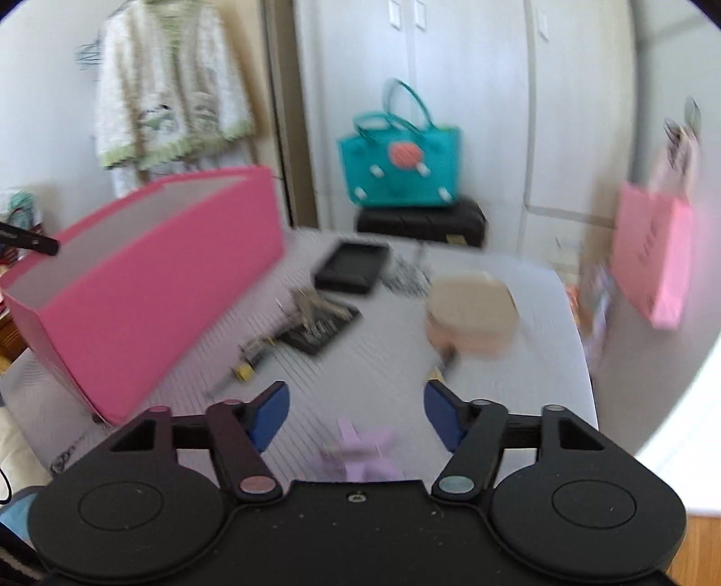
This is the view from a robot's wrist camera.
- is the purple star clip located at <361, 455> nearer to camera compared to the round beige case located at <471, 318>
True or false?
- True
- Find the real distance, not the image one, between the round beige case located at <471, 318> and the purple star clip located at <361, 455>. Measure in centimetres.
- About 12.9 centimetres
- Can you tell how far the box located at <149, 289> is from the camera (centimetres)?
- About 21.6 centimetres
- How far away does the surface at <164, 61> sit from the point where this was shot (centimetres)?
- About 70.9 centimetres
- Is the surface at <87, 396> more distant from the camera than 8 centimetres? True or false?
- True
